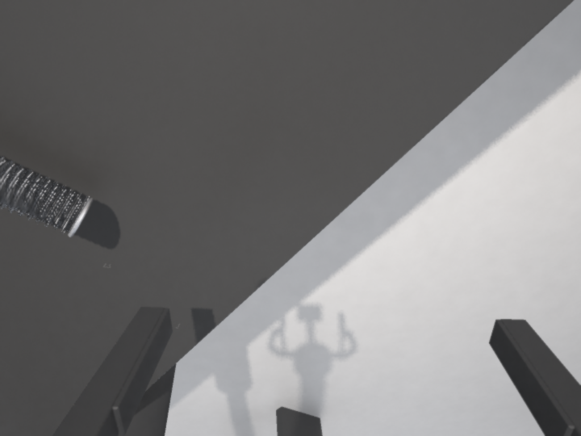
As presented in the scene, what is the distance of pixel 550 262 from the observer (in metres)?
1.381

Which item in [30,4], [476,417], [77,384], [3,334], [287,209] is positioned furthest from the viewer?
[476,417]

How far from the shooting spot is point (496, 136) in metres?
1.032

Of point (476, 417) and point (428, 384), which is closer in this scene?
point (428, 384)

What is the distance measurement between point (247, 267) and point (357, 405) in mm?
2077

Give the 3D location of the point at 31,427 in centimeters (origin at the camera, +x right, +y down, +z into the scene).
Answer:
(-17.2, 13.9, 25.5)

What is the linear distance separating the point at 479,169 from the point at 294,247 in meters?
1.084

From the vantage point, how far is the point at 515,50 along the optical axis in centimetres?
12.2

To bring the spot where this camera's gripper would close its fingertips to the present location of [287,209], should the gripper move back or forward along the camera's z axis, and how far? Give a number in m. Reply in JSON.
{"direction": "forward", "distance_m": 0.028}

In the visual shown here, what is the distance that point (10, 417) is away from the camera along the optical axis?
0.244 meters

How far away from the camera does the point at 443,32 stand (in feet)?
0.384

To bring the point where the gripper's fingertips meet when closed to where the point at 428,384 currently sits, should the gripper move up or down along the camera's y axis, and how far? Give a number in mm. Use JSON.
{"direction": "down", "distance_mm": 793}

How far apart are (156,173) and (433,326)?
1.645 meters

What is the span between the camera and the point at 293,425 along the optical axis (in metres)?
1.886

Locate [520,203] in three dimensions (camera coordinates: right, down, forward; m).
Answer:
(0.714, -0.046, 1.190)

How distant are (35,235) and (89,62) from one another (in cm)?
7.9

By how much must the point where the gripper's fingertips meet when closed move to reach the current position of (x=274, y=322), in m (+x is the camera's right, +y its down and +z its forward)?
(-0.074, 0.367, 1.349)

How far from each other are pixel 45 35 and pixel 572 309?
197.5 cm

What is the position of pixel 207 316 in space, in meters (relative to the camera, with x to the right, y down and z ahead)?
(-0.042, 0.051, 0.196)

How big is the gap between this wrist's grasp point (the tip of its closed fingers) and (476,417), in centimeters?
257.7

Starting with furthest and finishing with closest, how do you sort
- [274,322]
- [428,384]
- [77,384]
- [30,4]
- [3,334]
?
[428,384]
[274,322]
[77,384]
[3,334]
[30,4]

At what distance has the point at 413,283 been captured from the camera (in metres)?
1.396

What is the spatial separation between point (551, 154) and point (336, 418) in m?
1.670

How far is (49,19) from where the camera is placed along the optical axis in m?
0.107

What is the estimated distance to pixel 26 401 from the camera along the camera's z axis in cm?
23.3

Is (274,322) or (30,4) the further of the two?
(274,322)

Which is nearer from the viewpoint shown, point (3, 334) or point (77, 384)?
point (3, 334)
